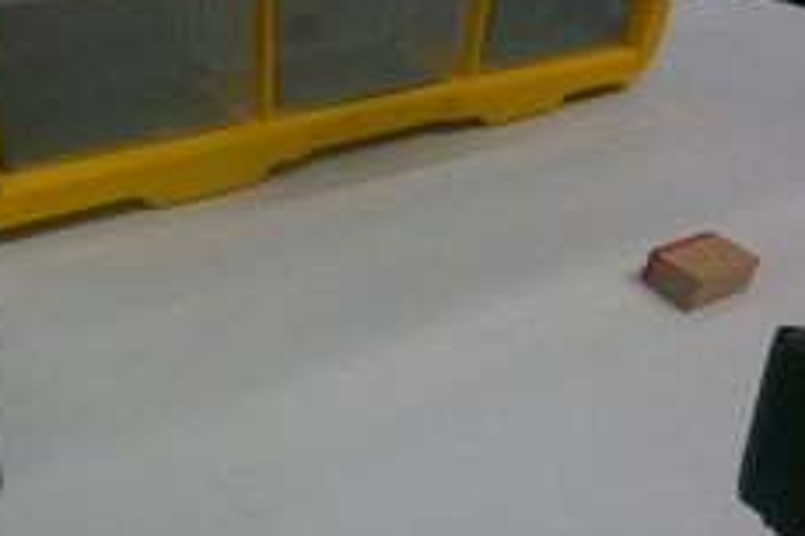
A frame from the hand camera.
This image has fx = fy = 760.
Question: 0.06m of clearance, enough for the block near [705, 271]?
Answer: Yes.

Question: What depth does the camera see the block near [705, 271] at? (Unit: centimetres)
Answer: 28.5cm.

